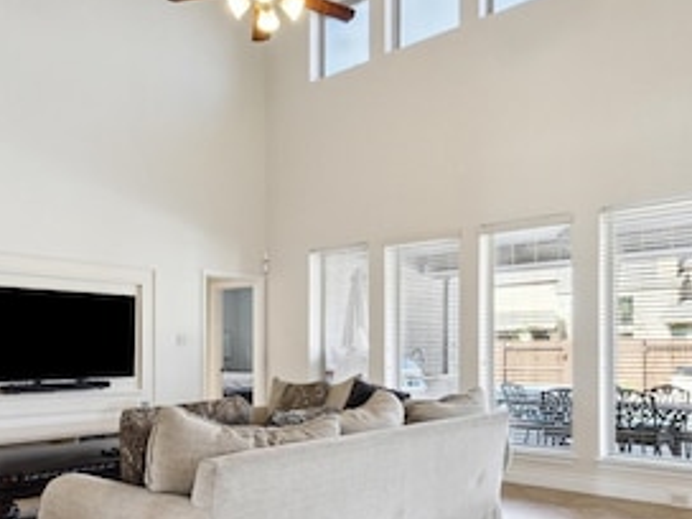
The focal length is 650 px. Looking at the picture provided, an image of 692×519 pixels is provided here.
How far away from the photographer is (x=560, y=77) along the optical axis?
18.8 ft

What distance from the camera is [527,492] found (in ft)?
17.0

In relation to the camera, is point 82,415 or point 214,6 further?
point 214,6

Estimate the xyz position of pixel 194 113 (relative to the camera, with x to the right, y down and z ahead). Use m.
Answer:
(-1.64, -1.52, 7.41)

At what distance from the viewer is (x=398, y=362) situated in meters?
6.65

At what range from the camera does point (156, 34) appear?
716 cm

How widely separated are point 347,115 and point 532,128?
2.17 metres

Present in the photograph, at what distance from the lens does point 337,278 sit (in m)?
7.35

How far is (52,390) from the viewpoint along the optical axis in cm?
585

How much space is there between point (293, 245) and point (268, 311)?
847mm

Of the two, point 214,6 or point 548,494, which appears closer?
point 548,494

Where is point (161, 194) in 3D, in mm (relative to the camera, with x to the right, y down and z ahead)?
(-1923, -621, 6980)

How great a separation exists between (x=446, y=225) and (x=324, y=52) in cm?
277

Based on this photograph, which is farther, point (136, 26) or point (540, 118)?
point (136, 26)

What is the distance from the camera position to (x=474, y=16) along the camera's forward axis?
637 centimetres

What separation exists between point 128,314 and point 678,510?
5147mm

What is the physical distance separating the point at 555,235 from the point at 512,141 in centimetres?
92

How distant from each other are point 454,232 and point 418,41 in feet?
6.42

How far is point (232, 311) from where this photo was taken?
1097cm

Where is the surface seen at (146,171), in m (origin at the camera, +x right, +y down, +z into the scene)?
(-2.04, -0.84, 6.87)

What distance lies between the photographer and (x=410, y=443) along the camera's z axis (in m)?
2.85

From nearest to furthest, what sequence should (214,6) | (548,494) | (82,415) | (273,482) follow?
(273,482) < (548,494) < (82,415) < (214,6)

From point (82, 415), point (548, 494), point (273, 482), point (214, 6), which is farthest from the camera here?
point (214, 6)
